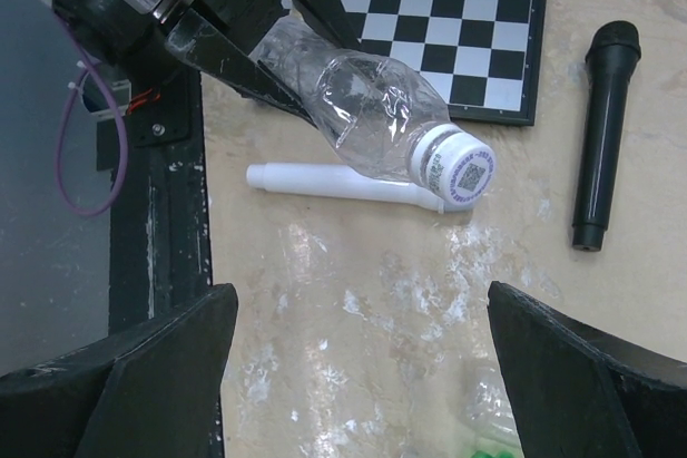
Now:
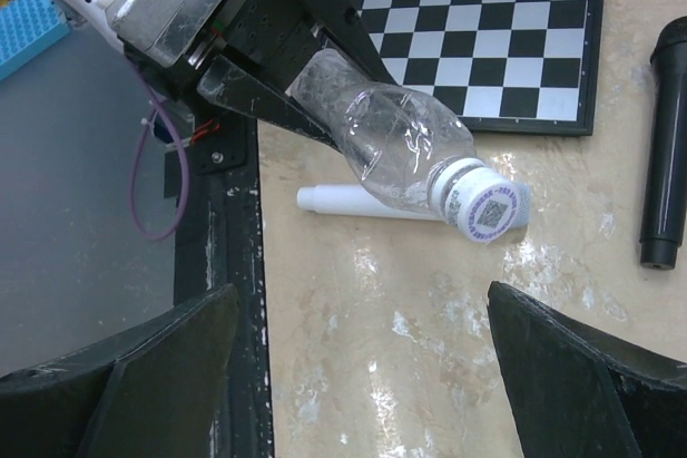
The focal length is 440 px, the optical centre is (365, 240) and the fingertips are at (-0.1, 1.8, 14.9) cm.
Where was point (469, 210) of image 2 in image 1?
[452, 172]
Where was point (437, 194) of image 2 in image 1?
[417, 159]
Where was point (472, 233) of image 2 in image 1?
[453, 196]
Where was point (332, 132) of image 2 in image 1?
[302, 99]
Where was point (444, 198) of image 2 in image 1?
[425, 163]
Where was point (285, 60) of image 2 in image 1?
[251, 23]
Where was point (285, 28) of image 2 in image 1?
out of view
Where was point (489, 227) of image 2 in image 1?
[467, 191]
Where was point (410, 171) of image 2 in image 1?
[389, 136]
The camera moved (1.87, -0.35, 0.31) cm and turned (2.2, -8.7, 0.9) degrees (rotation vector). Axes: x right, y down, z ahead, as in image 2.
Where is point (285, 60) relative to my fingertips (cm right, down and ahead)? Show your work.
Match in image 1: (251, 23)
Lens distortion: small
With the camera's turn undone = (251, 23) rotated by (-2.2, 8.7, -0.9) degrees = (318, 50)
Disparity in x = 318 - 285 = 33 px
Pixels from centre = 318 - 365 = -47 px
Depth = (focal length * move right - pixels from centre * move ahead) / disparity = (440 * 1.87 - (-47) * 0.31) / 33 = (822.8 - (-14.57)) / 33 = 837.37 / 33 = 25.4 cm
Right of the camera = (x - centre x) * depth / focal length = (285 - 365) * 25.4 / 440 = -4.6 cm
Down from the camera = (y - centre y) * depth / focal length = (60 - 240) * 25.4 / 440 = -10.4 cm
Offset = (right, down, depth) - fingertips = (-4.6, -10.4, 25.4) - (-0.1, 1.8, 14.9) = (-4.5, -12.2, 10.5) cm
Would closing now pinch that exact spot? no
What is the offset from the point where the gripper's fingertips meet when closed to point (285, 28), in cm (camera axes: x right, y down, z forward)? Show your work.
Match in image 1: out of view, so can't triangulate
Depth by eye ≈ 23.4 cm
Right of the camera = (x - centre x) * depth / focal length = (285 - 365) * 23.4 / 440 = -4.3 cm
Down from the camera = (y - centre y) * depth / focal length = (28 - 240) * 23.4 / 440 = -11.3 cm
Offset = (right, down, depth) - fingertips = (-4.3, -11.3, 23.4) - (-0.1, 1.8, 14.9) = (-4.2, -13.1, 8.5) cm
Would closing now pinch that exact spot? no
